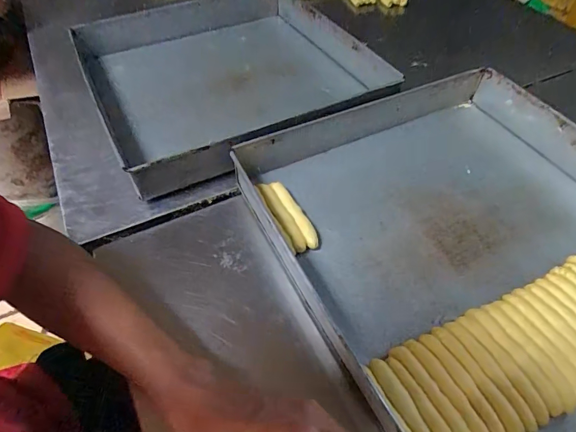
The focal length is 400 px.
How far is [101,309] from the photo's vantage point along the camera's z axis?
1.133ft

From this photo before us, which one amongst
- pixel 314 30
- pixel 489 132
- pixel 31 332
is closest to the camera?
pixel 489 132

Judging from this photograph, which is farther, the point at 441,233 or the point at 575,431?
the point at 441,233

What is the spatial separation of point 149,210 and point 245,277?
0.561ft

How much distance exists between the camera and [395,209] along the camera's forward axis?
500 mm

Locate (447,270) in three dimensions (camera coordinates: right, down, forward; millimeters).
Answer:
(178, 61, 453)

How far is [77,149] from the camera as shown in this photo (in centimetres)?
59.3

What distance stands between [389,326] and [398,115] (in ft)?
1.008

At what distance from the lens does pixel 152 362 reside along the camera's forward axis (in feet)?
1.033

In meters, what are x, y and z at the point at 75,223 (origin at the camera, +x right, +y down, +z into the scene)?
(-0.268, 0.010, 0.510)

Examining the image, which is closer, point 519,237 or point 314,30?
point 519,237

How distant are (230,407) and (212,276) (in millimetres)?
169

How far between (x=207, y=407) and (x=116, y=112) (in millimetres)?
508

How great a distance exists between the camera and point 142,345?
12.71 inches

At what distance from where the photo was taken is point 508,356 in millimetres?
368

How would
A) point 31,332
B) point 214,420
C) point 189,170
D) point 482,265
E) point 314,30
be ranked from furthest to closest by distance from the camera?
point 314,30 → point 31,332 → point 189,170 → point 482,265 → point 214,420

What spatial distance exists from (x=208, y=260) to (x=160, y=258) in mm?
53

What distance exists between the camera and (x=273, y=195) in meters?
0.483

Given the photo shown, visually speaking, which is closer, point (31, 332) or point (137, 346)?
point (137, 346)

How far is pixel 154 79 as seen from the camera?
2.443 ft

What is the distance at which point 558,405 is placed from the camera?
1.145 ft

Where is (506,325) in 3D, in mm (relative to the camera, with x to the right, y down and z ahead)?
(209, 105, 387)

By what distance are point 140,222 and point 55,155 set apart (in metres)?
0.201
